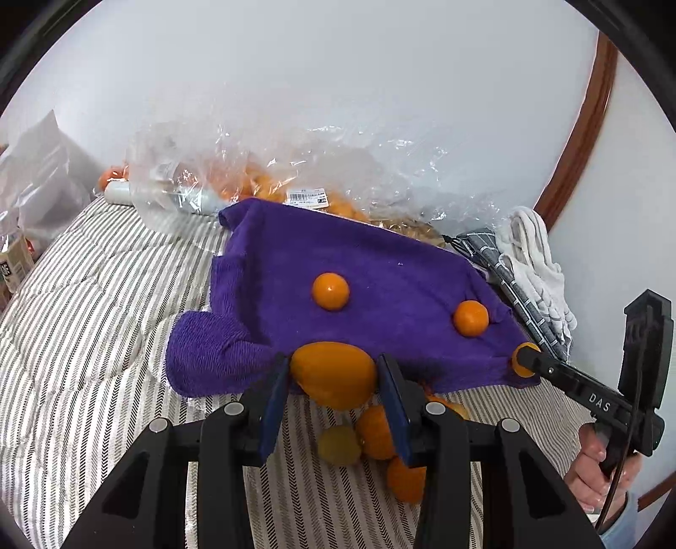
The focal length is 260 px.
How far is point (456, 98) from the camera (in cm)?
33.9
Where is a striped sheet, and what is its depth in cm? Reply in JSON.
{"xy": [142, 271], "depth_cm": 18.5}
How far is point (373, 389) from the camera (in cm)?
11.1
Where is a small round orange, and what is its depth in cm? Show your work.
Pixel: (329, 288)
Edges: (313, 282), (348, 300)
Apparent size = sqrt((348 - 313)**2 + (300 - 282)**2) = 39 px
Physical size ~ 3.2 cm
Depth = focal length * physical size / apparent size = 260 * 3.2 / 39 = 21.3 cm
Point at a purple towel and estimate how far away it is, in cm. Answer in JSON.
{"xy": [407, 286], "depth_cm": 30.5}
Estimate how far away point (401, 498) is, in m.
0.111
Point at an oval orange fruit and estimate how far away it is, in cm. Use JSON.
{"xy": [336, 374], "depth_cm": 10.5}
